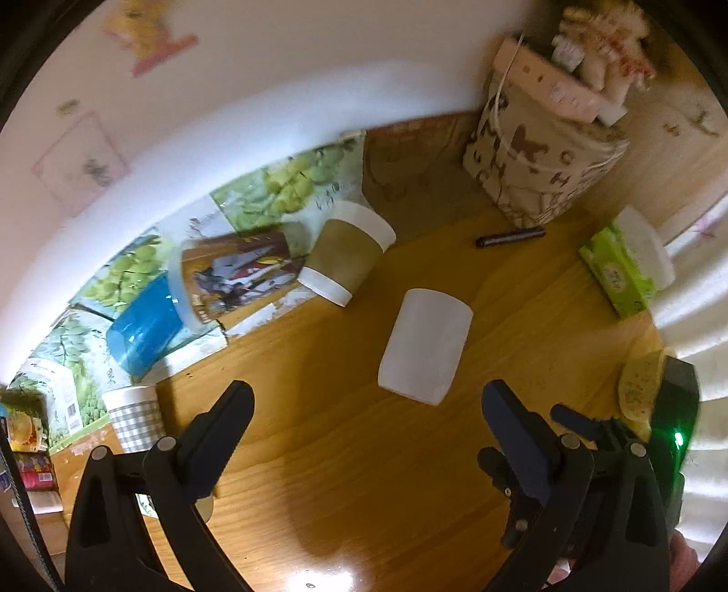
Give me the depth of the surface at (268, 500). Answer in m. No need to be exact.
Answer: Roughly 0.22 m from the viewpoint.
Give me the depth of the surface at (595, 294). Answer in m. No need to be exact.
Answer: Roughly 0.30 m from the viewpoint.
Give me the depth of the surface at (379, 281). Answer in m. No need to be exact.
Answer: Roughly 0.29 m from the viewpoint.
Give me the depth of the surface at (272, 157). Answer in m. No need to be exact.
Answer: Roughly 0.21 m from the viewpoint.
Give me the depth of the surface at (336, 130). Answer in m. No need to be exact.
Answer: Roughly 0.22 m from the viewpoint.
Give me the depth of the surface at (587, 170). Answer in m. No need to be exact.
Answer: Roughly 0.22 m from the viewpoint.
